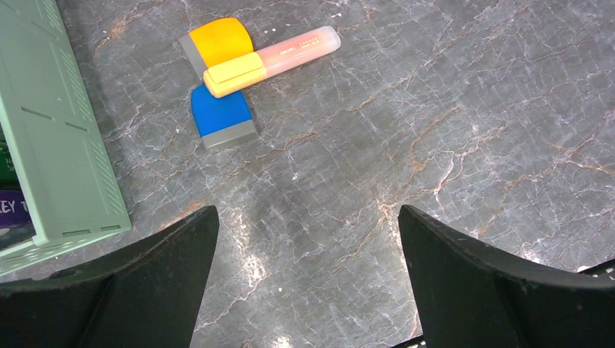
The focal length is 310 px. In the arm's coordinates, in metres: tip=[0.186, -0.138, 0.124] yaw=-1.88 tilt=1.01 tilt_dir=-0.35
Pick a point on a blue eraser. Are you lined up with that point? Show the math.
Blue eraser: at (223, 117)
Where the gripper would land, going straight down: (302, 214)
Offset right in the image ≈ -0.063 m
Offset up in the image ≈ 0.075 m
Image right, in the arm's axes = (cos(yaw), sin(yaw)) = (cos(-1.88), sin(-1.88)) = (-0.304, -0.953)
Image up, in the arm's axes = (-sin(yaw), cos(yaw)) = (0.953, -0.304)
Move = offset right × image right + offset up × image up = -0.063 × (-0.304, -0.953) + 0.075 × (0.953, -0.304) = (0.091, 0.037) m
Goal = tip + move = (0.186, -0.138) + (0.091, 0.037) = (0.277, -0.101) m
Length of the move = √(0.091² + 0.037²) = 0.098 m
Lined up (within 0.02 m)? 0.098 ≥ 0.02, so no
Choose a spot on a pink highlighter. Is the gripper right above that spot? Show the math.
Pink highlighter: at (236, 74)
Where the gripper would land, going straight down: (302, 214)
Offset right in the image ≈ -0.050 m
Offset up in the image ≈ 0.105 m
Image right, in the arm's axes = (cos(yaw), sin(yaw)) = (cos(-1.88), sin(-1.88)) = (-0.304, -0.953)
Image up, in the arm's axes = (-sin(yaw), cos(yaw)) = (0.953, -0.304)
Move = offset right × image right + offset up × image up = -0.050 × (-0.304, -0.953) + 0.105 × (0.953, -0.304) = (0.115, 0.016) m
Goal = tip + move = (0.186, -0.138) + (0.115, 0.016) = (0.301, -0.122) m
Length of the move = √(0.115² + 0.016²) = 0.116 m
Lined up (within 0.02 m)? 0.116 ≥ 0.02, so no
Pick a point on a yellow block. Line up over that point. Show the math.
Yellow block: at (220, 39)
Where the gripper would land, going straight down: (302, 214)
Offset right in the image ≈ -0.066 m
Offset up in the image ≈ 0.141 m
Image right, in the arm's axes = (cos(yaw), sin(yaw)) = (cos(-1.88), sin(-1.88)) = (-0.304, -0.953)
Image up, in the arm's axes = (-sin(yaw), cos(yaw)) = (0.953, -0.304)
Move = offset right × image right + offset up × image up = -0.066 × (-0.304, -0.953) + 0.141 × (0.953, -0.304) = (0.154, 0.020) m
Goal = tip + move = (0.186, -0.138) + (0.154, 0.020) = (0.340, -0.118) m
Length of the move = √(0.154² + 0.020²) = 0.155 m
Lined up already (within 0.02 m)? 0.155 ≥ 0.02, so no
